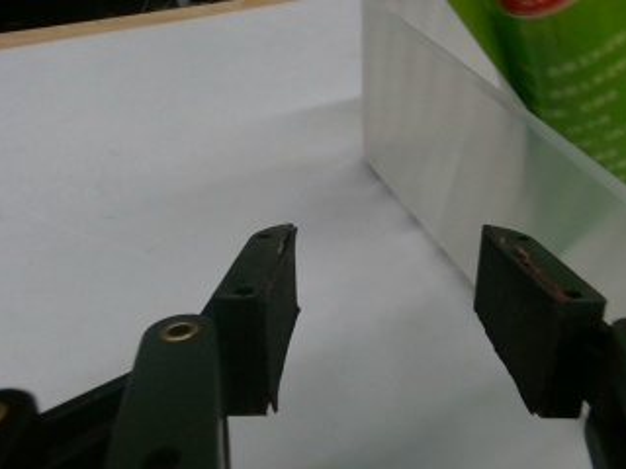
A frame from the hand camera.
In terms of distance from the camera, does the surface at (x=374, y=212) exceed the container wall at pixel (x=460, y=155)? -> Yes
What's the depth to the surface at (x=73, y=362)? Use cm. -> About 17.2 cm
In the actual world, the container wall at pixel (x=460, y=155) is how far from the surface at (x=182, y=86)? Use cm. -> About 21.0 cm
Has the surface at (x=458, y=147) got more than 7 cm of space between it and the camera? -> Yes
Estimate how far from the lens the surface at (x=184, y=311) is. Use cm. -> About 18.5 cm
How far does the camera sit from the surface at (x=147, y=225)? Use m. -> About 0.216 m
